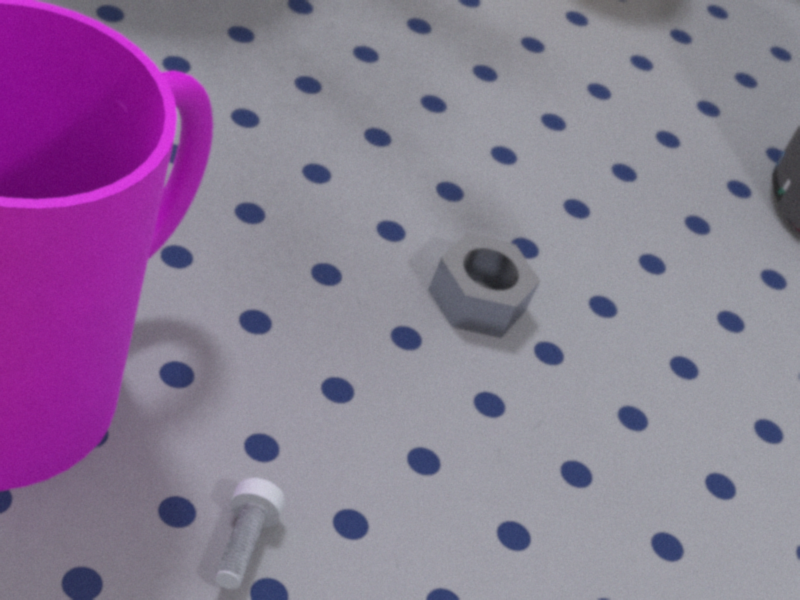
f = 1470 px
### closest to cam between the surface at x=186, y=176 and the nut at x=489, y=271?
surface at x=186, y=176

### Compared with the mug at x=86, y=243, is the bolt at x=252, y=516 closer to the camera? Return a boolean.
False

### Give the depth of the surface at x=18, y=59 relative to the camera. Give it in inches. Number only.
16.1

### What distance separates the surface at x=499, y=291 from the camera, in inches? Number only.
20.3

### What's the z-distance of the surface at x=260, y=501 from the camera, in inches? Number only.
17.0

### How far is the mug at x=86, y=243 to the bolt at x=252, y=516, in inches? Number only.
4.2

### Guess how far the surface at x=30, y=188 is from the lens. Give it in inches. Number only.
17.5

